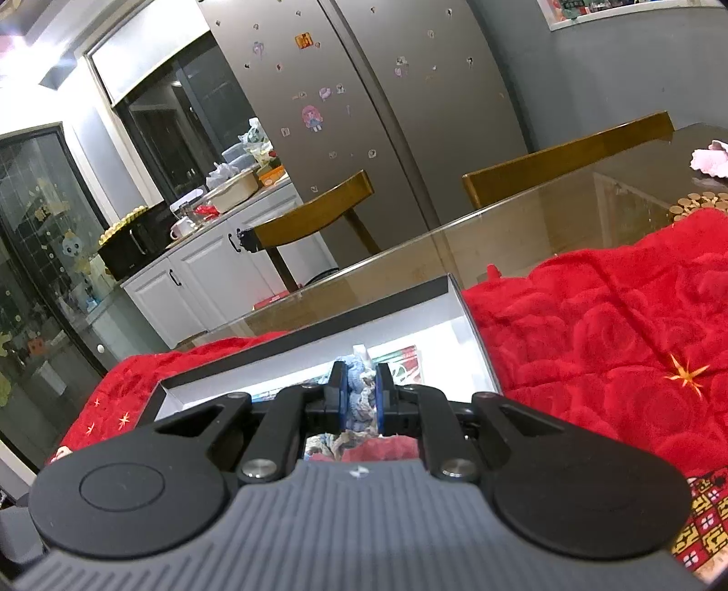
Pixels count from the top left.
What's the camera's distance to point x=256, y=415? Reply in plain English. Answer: Its depth is about 8.6 centimeters.
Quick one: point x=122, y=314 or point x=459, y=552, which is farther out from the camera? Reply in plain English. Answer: The farther one is point x=122, y=314.
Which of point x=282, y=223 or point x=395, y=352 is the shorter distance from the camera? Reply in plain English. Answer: Point x=395, y=352, by the look of it.
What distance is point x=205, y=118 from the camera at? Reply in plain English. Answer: It's about 181.3 centimeters away.
